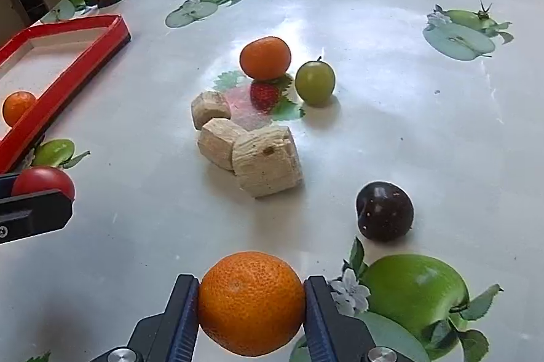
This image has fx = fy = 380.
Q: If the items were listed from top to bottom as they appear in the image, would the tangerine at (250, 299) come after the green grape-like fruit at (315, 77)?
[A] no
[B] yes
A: B
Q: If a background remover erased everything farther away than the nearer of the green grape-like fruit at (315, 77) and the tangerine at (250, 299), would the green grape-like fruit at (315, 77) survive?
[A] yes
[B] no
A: B
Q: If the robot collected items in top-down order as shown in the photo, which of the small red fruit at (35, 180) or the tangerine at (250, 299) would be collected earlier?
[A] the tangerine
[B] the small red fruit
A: B
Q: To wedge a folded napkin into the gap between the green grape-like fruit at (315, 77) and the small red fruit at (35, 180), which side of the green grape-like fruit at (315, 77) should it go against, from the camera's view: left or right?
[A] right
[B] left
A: B
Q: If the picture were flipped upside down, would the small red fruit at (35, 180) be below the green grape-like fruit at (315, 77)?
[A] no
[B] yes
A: A
